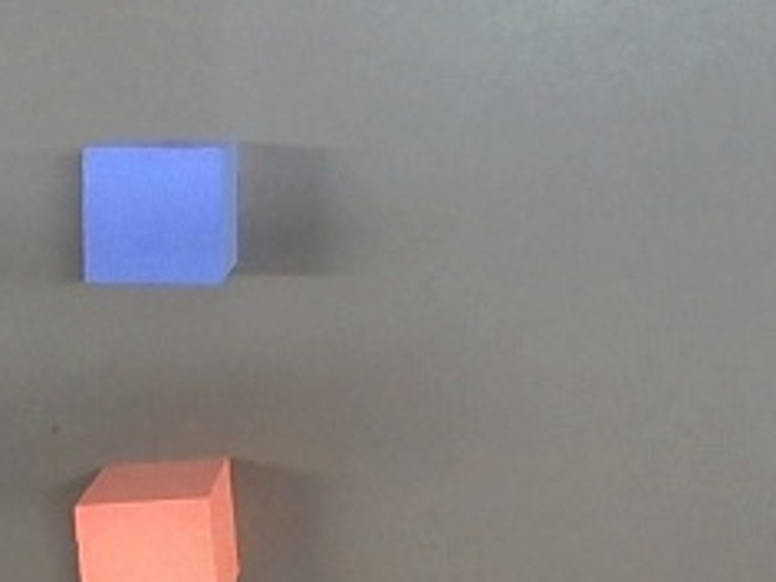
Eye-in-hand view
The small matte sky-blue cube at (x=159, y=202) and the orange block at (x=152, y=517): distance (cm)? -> ~14.4 centimeters
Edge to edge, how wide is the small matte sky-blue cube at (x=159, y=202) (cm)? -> About 6.6 centimeters, judging by the image.
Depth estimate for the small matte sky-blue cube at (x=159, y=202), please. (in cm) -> It's about 55.1 centimeters away.
